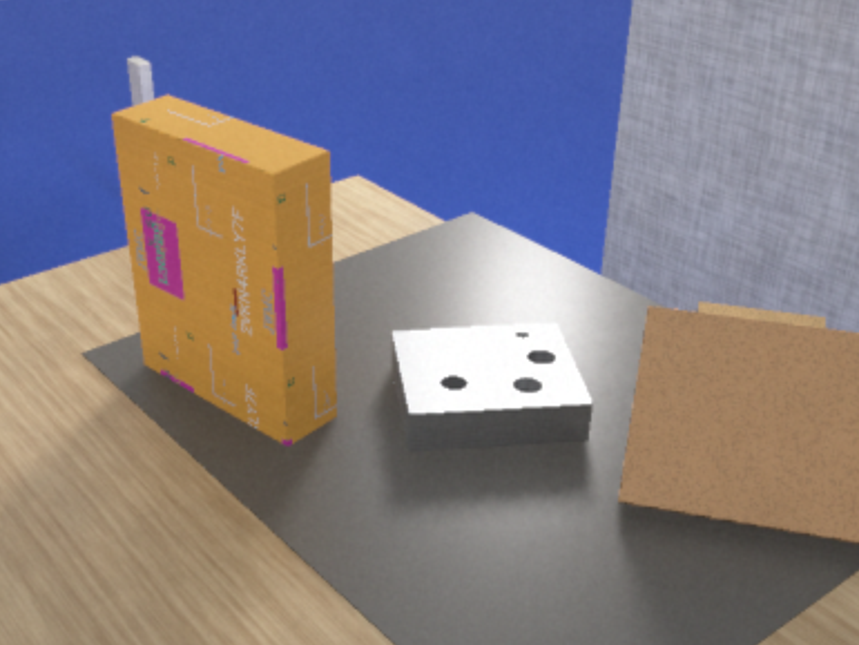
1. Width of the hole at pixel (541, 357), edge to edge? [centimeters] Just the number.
2
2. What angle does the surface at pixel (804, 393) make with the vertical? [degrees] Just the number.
42
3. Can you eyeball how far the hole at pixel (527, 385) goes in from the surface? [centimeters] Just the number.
1
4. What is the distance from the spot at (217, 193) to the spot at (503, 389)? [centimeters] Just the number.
21
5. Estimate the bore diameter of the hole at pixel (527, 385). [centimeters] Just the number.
2
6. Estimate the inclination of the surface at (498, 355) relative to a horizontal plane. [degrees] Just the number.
0
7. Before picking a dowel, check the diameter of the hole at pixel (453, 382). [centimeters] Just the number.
2
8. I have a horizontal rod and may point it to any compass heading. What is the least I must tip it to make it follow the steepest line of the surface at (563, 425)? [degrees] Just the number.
90
